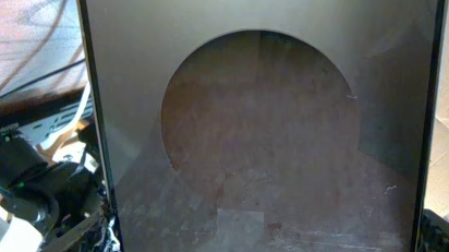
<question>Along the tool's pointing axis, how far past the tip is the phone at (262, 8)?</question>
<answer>0.8 centimetres</answer>
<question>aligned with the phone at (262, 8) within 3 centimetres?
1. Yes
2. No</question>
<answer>2.</answer>
